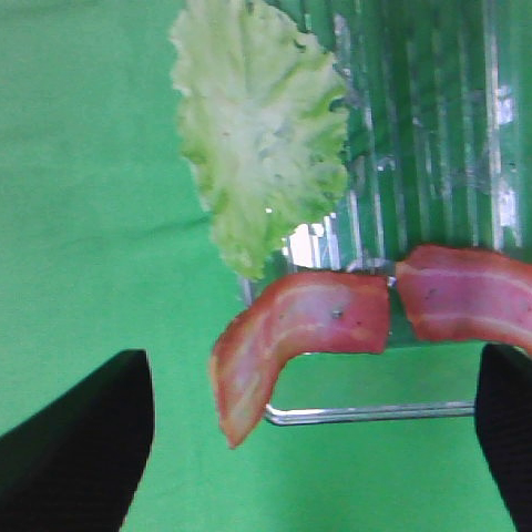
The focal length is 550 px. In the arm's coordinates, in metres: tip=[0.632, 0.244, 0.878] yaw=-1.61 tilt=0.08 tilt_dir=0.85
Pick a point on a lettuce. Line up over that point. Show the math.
Lettuce: pixel (262, 126)
Where the gripper would land: (326, 214)
Error right in the picture ≈ -0.030 m
Error up in the picture ≈ 0.041 m
Picture right, in the arm's axes = (cos(yaw), sin(yaw)) = (cos(-1.61), sin(-1.61)) = (-0.039, -0.999)
Picture up, in the arm's axes = (-sin(yaw), cos(yaw)) = (0.999, -0.039)
Move = error right × picture right + error up × picture up = -0.030 × (-0.039, -0.999) + 0.041 × (0.999, -0.039) = (0.042, 0.028) m
Goal = tip + move = (0.632, 0.244) + (0.042, 0.028) = (0.674, 0.272) m
Distance to move = √(0.042² + 0.028²) = 0.050 m
Lined up already (within 0.02 m)? 0.050 ≥ 0.02, so no
